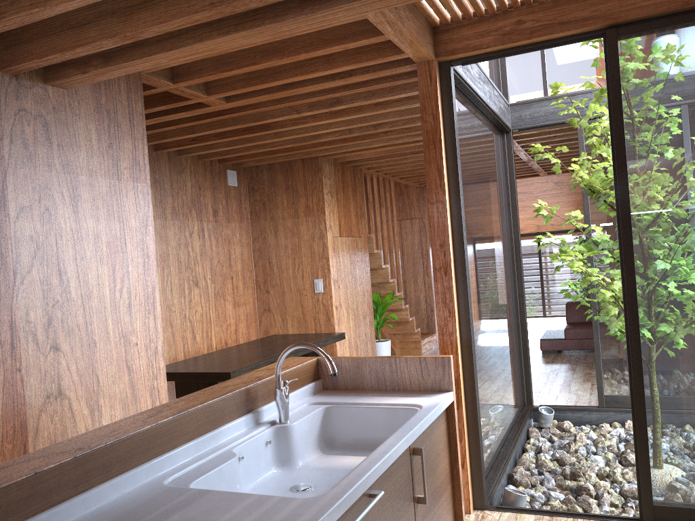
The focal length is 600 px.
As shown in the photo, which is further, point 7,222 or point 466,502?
point 466,502

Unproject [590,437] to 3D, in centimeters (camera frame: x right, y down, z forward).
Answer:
(170, 127, 441)

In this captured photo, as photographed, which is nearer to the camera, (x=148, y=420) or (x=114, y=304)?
(x=148, y=420)

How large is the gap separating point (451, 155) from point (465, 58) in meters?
0.48

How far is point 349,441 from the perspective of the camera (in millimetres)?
2186

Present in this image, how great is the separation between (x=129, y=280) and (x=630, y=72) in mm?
2428

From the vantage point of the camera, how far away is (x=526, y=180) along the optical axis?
9700 millimetres

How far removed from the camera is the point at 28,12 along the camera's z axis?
1.72 meters

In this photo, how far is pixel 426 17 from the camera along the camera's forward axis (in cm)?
288

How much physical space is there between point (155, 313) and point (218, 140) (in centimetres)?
203

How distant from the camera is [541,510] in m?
2.97

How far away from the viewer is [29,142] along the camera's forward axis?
226cm

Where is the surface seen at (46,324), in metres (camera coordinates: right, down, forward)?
(-1.17, 0.23, 2.27)

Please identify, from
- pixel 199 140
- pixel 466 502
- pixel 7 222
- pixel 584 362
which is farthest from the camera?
pixel 584 362

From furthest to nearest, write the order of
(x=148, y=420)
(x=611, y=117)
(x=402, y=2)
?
1. (x=611, y=117)
2. (x=402, y=2)
3. (x=148, y=420)

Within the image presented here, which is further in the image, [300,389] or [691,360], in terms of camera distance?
[691,360]

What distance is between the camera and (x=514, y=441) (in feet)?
13.3

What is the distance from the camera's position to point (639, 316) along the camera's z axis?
273 cm

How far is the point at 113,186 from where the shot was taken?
8.60 ft

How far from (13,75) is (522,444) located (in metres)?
3.83

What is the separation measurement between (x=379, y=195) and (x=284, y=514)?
308 inches

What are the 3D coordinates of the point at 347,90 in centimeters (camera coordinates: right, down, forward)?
(-5, -100, 346)

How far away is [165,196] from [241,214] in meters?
1.07
